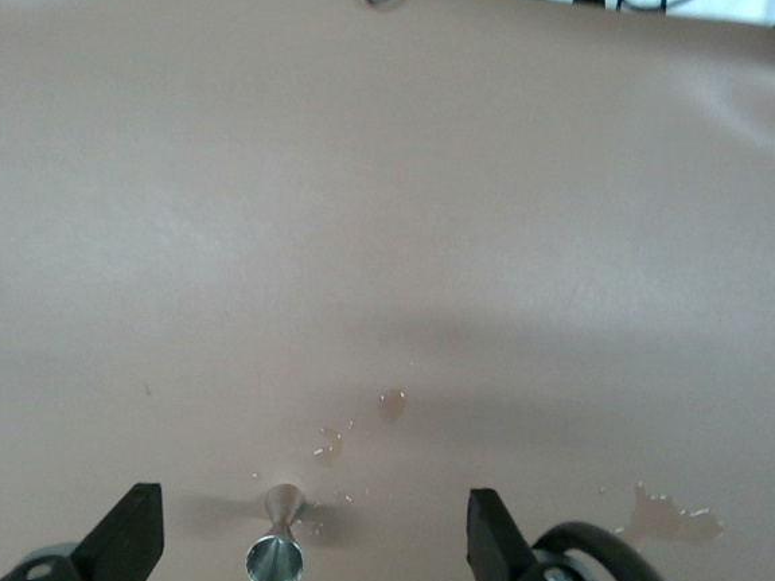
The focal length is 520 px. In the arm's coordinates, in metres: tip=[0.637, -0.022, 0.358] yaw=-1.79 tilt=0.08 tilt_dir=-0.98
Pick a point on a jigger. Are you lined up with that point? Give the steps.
Jigger: at (273, 560)
Spot straight below the gripper: (318, 368)
Offset right in the image ~ -0.040 m
Offset up in the image ~ -0.148 m
Image right, in the arm's axes = (cos(yaw), sin(yaw)) = (cos(-1.79), sin(-1.79)) = (-0.217, -0.976)
Image up, in the arm's axes = (-sin(yaw), cos(yaw)) = (0.976, -0.217)
Move = offset right * image right + offset up * image up = -0.040 * (-0.217, -0.976) + (-0.148) * (0.976, -0.217) = (-0.136, 0.071) m
New position = tip + move = (0.637, -0.022) + (-0.136, 0.071) = (0.501, 0.049) m
Distance to move = sqrt((-0.136)**2 + 0.071**2) = 0.153 m
Lined up (within 0.02 m)? 0.153 >= 0.02, so no
